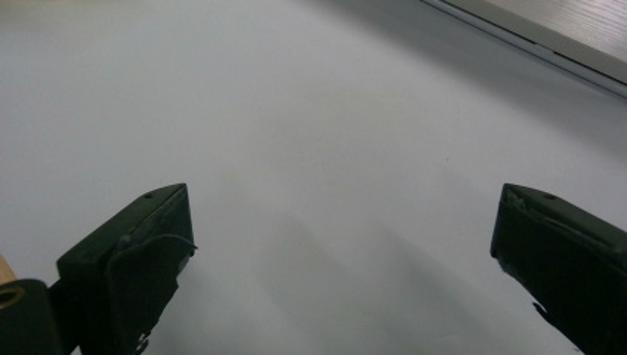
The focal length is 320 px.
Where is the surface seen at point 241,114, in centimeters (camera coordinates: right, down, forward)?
(-3.6, -3.1, 16.1)

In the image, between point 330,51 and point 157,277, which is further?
point 330,51

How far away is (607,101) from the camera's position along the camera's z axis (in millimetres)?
167

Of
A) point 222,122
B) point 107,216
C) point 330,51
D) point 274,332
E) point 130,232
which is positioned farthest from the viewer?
point 330,51

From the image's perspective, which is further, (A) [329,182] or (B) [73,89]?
(B) [73,89]

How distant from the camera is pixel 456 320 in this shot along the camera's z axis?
0.383ft

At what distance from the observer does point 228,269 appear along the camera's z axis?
0.12m

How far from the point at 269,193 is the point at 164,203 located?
69mm

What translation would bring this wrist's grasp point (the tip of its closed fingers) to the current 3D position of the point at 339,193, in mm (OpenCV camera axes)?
(3, 0, 29)

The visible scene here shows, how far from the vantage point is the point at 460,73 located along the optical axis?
0.576 ft

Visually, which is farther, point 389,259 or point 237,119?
point 237,119

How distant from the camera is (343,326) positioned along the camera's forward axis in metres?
0.12

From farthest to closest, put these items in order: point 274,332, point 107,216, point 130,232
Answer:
point 107,216 > point 274,332 > point 130,232

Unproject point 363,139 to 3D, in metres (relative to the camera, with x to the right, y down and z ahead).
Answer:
(0.024, -0.018, 0.155)

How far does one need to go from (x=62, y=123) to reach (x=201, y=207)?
3.48 inches

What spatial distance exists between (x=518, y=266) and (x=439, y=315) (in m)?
0.05

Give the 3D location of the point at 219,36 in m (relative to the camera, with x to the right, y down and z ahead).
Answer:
(-0.055, -0.083, 0.189)

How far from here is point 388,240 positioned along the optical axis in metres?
0.13

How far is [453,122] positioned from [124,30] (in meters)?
0.19

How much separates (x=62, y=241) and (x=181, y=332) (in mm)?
64

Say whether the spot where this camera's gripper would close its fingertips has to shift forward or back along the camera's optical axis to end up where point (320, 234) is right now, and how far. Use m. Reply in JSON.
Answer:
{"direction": "forward", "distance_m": 0.020}

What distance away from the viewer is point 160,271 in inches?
2.79

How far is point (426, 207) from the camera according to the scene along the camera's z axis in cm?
13.8

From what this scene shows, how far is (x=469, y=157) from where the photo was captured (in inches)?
5.91

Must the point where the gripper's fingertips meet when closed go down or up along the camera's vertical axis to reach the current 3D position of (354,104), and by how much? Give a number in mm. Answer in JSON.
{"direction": "up", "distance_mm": 44}

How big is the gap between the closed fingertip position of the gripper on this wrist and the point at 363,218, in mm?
28
